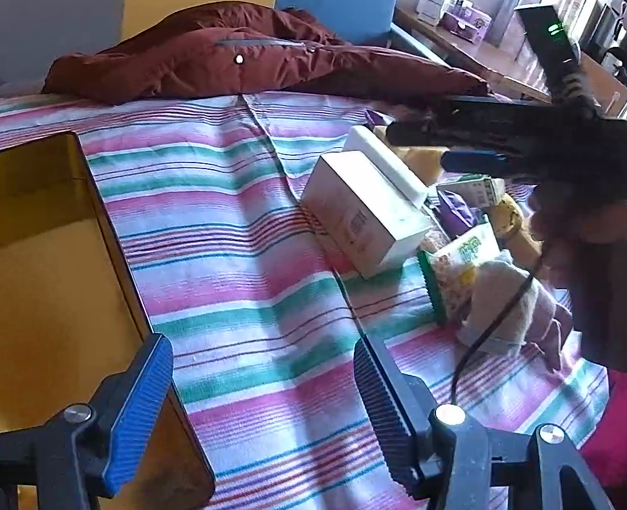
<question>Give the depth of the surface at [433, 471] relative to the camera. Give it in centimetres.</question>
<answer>Roughly 6.6 centimeters.</answer>
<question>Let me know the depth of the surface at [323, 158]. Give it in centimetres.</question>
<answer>Around 29.1 centimeters.</answer>
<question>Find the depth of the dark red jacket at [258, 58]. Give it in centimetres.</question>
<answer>It's 39.3 centimeters away.</answer>
